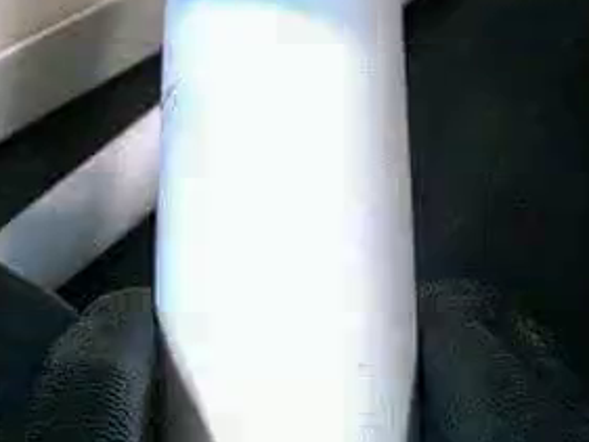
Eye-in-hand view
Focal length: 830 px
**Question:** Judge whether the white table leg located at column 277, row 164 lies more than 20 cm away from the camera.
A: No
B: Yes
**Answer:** A

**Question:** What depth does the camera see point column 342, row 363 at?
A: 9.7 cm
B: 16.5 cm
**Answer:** A

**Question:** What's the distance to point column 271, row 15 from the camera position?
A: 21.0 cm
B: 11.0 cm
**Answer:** B

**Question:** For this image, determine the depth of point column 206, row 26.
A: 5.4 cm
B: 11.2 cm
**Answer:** B

